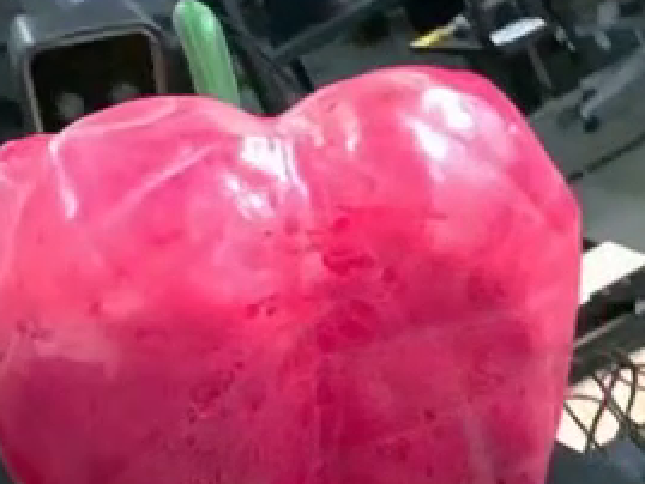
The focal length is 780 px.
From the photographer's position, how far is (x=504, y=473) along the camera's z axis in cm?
7.8

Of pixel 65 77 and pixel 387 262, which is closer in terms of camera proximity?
pixel 387 262

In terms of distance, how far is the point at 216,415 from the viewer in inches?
2.80

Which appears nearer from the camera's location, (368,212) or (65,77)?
(368,212)

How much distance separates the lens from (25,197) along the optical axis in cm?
7.5

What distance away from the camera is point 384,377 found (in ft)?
0.25

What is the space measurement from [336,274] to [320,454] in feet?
0.06

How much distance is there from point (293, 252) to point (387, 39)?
3827 mm

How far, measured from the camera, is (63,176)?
7.5 centimetres

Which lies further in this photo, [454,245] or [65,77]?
[65,77]

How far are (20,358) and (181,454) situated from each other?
18mm

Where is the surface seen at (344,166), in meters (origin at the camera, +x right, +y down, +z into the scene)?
(0.002, -0.007, 0.076)

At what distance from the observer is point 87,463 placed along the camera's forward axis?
0.232ft

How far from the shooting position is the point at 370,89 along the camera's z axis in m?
0.08

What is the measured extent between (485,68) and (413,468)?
253.1 centimetres

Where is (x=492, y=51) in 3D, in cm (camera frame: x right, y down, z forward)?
(47.8, -54.7, 238.7)

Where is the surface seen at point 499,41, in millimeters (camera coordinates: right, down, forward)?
(487, -562, 2339)

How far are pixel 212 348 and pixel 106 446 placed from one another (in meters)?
0.01

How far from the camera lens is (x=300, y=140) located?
0.08 m

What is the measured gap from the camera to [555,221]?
0.08m

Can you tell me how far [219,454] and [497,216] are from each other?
34 mm
